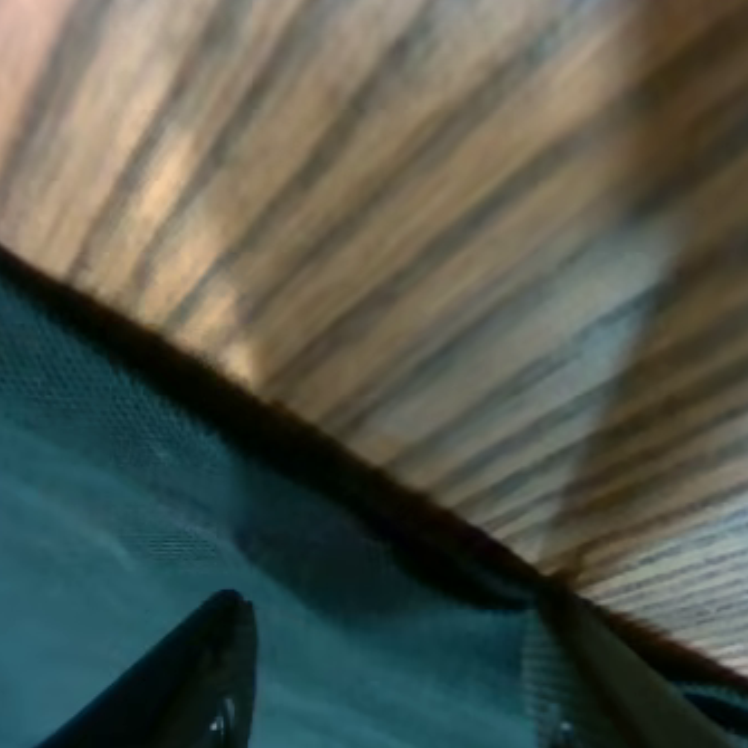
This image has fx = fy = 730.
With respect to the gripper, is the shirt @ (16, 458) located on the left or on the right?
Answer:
Should be left.
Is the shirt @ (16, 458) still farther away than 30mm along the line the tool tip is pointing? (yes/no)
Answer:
No
